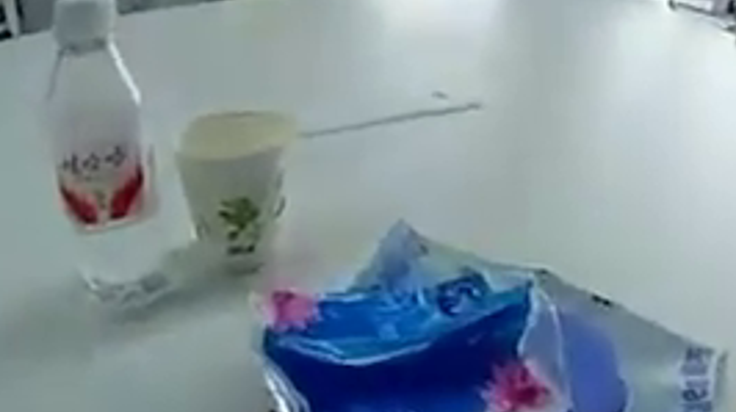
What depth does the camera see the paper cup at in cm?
30.2 centimeters.

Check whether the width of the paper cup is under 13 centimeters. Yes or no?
Yes.

